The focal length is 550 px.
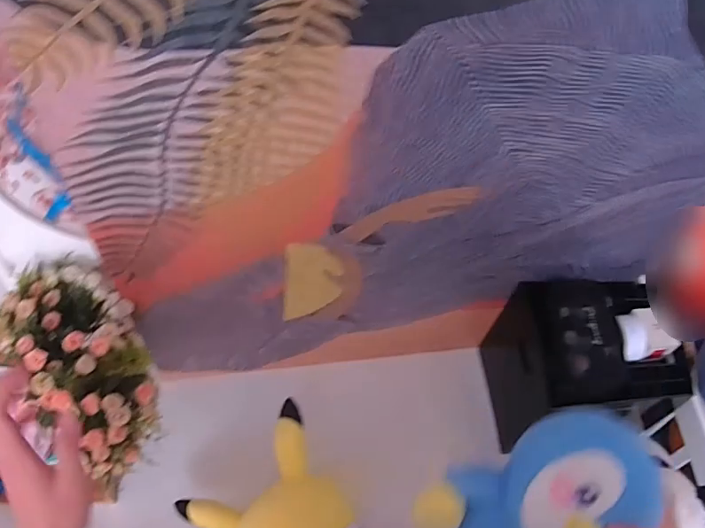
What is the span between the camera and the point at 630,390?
0.77 metres

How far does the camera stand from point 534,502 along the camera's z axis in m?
0.39

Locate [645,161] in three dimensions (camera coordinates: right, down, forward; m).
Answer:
(0.346, -0.138, 0.580)

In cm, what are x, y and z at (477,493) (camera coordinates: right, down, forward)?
(10.8, 18.7, 42.1)

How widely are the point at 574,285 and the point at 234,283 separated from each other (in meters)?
0.52

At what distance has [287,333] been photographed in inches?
32.20

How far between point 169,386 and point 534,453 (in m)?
0.56

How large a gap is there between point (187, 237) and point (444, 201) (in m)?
0.28

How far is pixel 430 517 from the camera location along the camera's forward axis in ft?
1.40

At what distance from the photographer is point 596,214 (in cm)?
67.0

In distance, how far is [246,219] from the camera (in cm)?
57.0

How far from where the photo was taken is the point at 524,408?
0.78 meters

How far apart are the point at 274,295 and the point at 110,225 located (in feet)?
0.83

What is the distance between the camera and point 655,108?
507 millimetres

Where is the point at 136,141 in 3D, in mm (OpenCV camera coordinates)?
(-182, -114, 443)

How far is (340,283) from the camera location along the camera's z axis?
28.34 inches

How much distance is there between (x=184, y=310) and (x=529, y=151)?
46.6cm
